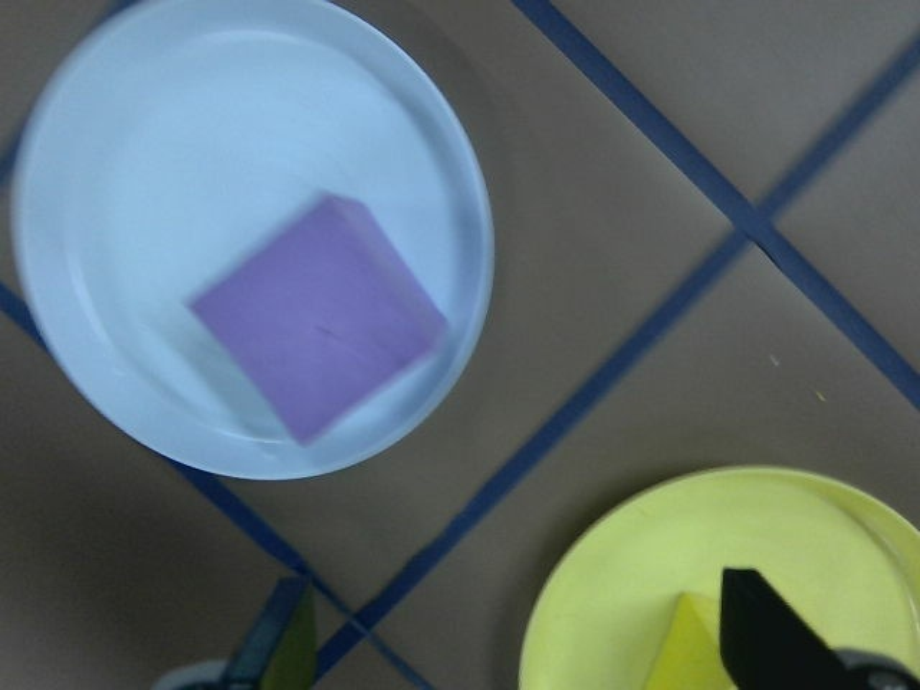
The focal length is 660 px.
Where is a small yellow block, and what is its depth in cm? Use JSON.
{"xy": [687, 643], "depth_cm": 27.9}
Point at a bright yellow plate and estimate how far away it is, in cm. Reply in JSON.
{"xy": [654, 554], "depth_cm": 28.9}
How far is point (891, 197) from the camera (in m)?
0.269
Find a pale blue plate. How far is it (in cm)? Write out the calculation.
Location: (131, 130)
Endpoints: (15, 240), (493, 240)
Apparent span = 493 - 15 = 478 px
Real span ~ 19.6 cm
Depth = focal length * real span / apparent span = 660 * 19.6 / 478 = 27.1 cm
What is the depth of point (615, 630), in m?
0.294
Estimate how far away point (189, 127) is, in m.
0.272
